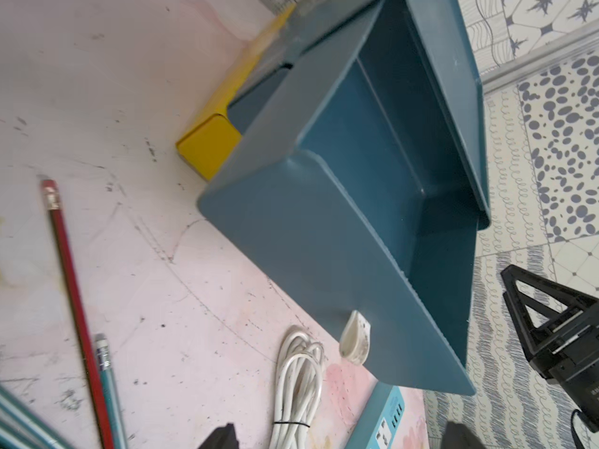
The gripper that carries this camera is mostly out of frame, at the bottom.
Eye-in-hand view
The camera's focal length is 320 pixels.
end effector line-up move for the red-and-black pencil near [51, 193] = left by 8 inches, up by 1 inch
